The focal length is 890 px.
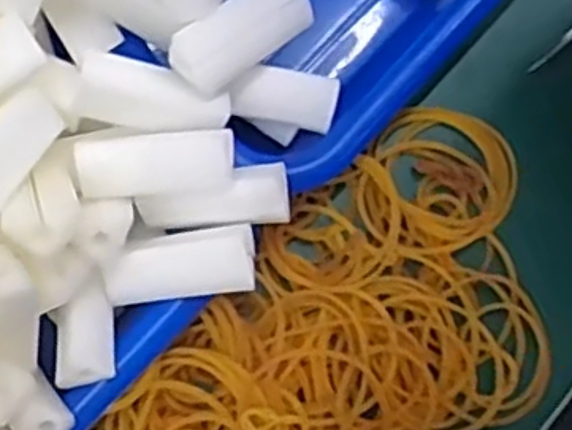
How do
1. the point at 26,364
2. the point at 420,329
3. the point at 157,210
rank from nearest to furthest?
the point at 26,364, the point at 157,210, the point at 420,329

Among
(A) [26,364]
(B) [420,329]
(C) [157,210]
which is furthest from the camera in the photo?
(B) [420,329]

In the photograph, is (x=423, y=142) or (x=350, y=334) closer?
(x=350, y=334)

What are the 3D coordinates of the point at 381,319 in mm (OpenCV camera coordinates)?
(30, 33, 294)

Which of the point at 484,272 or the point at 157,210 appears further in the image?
the point at 484,272

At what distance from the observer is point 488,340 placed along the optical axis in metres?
0.305

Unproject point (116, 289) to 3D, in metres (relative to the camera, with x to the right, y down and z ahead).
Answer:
(-0.052, 0.023, 0.271)

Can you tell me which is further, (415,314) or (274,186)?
(415,314)

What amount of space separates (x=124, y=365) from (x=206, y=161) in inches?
2.64

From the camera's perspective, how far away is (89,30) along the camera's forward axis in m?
0.268

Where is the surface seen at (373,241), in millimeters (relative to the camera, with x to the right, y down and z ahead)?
(29, 9, 308)

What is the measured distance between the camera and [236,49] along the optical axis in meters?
0.262

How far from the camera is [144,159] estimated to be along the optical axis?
0.258 metres

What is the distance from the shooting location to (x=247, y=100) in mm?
286

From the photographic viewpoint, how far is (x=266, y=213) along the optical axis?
0.267 m

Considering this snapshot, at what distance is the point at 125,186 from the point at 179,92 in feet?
0.106

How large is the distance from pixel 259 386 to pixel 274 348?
1.3cm

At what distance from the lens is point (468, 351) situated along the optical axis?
0.306m

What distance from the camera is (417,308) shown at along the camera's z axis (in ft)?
0.997

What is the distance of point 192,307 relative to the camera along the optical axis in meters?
0.278

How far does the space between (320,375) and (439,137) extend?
9.9 centimetres

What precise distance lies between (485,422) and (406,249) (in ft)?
0.198

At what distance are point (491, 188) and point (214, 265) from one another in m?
0.110
